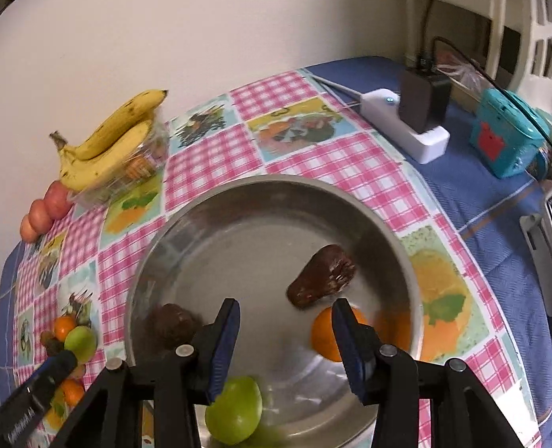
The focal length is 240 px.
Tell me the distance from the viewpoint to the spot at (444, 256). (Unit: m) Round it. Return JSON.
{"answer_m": 0.17}

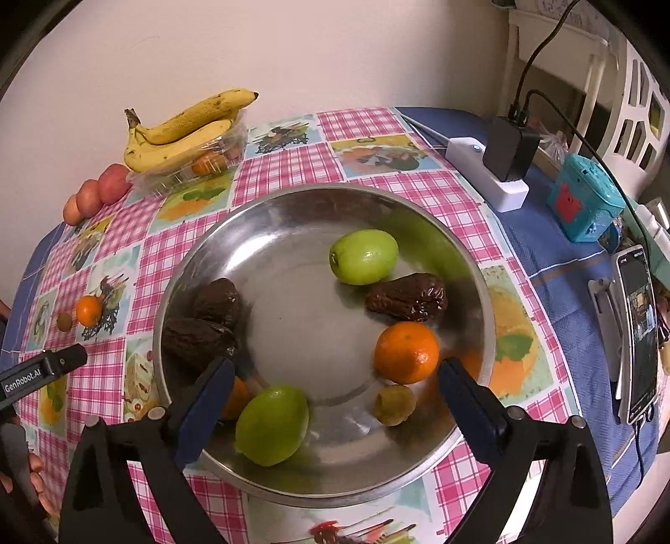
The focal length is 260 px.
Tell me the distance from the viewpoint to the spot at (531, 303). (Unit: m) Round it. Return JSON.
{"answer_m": 0.17}

